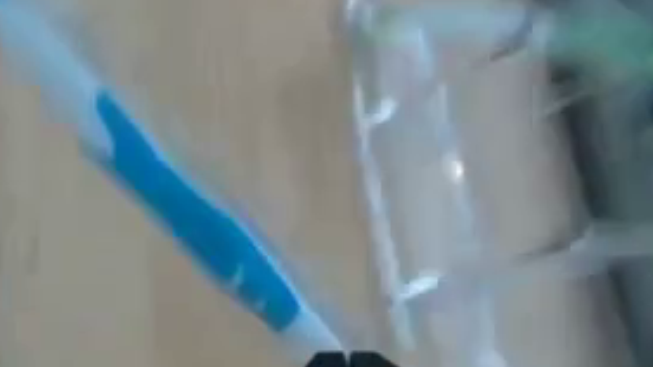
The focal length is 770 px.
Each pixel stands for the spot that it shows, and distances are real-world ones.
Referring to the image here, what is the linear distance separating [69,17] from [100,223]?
6.2 centimetres

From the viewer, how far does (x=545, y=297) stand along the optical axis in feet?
1.200

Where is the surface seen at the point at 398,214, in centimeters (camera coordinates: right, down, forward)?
(2.8, 1.3, 30.3)

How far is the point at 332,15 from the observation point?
1.026 ft

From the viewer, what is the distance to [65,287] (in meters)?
0.194

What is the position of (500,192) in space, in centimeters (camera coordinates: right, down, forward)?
(8.0, 0.5, 36.3)

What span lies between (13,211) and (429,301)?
16.6 cm

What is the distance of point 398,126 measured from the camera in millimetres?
321

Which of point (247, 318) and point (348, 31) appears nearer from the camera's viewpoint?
point (247, 318)

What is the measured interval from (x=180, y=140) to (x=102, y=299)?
2.34 inches

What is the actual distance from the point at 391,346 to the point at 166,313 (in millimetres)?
97

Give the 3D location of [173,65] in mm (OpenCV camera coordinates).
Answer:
(-49, -37, 245)

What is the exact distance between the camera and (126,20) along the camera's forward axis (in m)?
0.237

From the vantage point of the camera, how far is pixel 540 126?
41.3 cm

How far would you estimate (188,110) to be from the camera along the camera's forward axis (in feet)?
0.799

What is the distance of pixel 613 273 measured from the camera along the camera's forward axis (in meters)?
0.413

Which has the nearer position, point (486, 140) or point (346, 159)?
point (346, 159)

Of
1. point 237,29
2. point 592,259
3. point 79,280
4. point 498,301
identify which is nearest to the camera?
point 79,280

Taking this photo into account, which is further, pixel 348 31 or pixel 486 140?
pixel 486 140

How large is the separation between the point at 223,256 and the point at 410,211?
99mm

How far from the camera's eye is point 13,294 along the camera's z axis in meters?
0.183

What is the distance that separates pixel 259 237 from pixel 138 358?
6.1 cm

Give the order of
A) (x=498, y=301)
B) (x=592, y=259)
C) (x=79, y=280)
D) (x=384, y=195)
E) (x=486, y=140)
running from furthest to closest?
(x=592, y=259) > (x=486, y=140) > (x=498, y=301) > (x=384, y=195) > (x=79, y=280)
